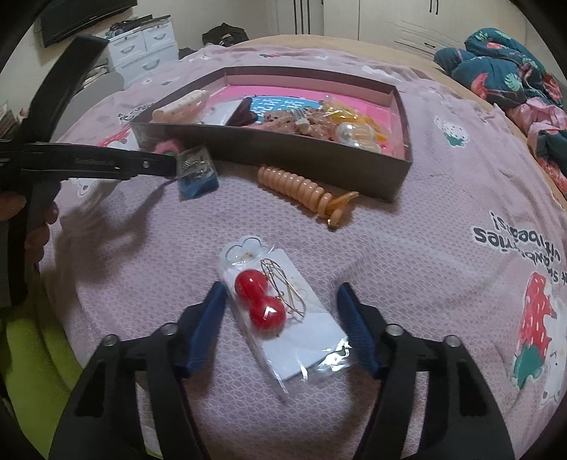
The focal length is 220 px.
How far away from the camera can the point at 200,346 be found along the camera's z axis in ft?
0.238

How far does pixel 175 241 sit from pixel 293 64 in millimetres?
441

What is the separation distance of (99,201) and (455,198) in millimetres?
358

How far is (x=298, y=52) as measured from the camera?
0.447 m

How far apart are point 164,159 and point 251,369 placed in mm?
176

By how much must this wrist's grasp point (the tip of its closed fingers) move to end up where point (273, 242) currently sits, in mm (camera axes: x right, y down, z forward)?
(-6, -30, 11)

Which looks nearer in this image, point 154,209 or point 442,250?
point 442,250

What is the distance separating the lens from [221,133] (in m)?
0.163

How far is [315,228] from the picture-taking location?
145mm

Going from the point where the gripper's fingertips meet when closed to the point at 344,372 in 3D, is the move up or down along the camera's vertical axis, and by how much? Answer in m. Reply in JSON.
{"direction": "down", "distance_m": 0.032}

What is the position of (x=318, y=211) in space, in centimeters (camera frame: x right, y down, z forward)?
(2.5, -1.4, 14.6)

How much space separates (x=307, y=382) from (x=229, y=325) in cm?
5.1

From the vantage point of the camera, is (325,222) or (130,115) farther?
(130,115)

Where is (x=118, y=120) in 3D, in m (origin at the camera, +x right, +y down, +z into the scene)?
(-0.339, -0.235, 0.312)

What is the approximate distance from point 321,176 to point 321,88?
8.93 inches

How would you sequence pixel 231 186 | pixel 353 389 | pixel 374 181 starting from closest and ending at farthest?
pixel 353 389, pixel 374 181, pixel 231 186

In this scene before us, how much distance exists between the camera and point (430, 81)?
361 mm

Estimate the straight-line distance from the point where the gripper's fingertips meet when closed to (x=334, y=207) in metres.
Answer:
0.064

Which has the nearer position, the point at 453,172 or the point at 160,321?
the point at 160,321

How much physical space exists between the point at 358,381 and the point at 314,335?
0.035 meters

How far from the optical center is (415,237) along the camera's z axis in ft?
0.439

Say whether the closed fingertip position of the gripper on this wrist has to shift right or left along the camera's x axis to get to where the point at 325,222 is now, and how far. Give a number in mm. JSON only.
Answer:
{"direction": "right", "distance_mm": 29}

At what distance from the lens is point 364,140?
15.5 centimetres

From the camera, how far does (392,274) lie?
11.9 cm

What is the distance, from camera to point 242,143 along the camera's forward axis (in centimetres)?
16.5

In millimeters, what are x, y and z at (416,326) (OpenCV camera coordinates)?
(76, 53, 97)

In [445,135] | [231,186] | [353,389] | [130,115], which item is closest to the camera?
[353,389]
